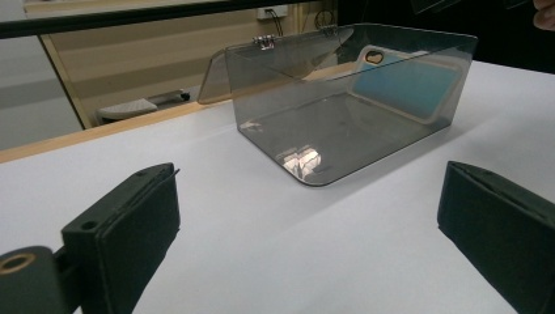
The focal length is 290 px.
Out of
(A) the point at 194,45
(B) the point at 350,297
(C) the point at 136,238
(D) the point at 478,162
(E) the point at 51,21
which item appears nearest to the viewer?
(C) the point at 136,238

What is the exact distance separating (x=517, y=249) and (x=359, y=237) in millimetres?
146

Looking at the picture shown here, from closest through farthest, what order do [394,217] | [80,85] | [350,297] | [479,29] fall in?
[350,297] → [394,217] → [479,29] → [80,85]

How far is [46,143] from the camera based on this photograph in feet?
1.318

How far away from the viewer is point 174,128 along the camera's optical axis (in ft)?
1.225

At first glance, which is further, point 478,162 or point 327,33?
point 327,33

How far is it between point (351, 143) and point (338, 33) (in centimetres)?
22.1

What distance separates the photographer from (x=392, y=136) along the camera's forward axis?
27.8 cm

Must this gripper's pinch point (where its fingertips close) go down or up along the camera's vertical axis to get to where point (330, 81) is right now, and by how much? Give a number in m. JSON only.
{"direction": "up", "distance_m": 0.061}

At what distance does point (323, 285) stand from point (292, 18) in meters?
1.573

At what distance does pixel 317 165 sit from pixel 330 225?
52mm

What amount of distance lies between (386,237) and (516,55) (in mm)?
995

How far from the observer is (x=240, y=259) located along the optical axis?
19.6 cm

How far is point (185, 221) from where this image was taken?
0.230 metres

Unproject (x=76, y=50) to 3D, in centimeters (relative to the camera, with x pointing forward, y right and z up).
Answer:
(111.1, -79.5, 42.2)

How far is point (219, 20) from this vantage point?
1.351 m

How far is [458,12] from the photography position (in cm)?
95.5

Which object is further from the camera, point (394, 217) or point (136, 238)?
point (394, 217)

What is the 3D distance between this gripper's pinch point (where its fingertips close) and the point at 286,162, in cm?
15.9

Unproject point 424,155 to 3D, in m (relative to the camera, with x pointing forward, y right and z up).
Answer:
(0.291, 0.151, 0.002)

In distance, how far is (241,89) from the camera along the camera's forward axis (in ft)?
0.984

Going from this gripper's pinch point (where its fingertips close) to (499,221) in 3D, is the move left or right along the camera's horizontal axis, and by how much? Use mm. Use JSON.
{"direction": "right", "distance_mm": 44}

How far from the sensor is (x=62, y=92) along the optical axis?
1.125 meters

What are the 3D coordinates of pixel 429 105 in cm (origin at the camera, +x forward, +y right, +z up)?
(29.0, 15.6, 5.3)

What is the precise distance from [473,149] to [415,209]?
12.6 cm

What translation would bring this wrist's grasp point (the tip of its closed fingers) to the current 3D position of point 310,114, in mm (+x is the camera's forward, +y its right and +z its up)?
(102, 15, 40)

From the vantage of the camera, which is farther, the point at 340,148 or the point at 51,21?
the point at 51,21
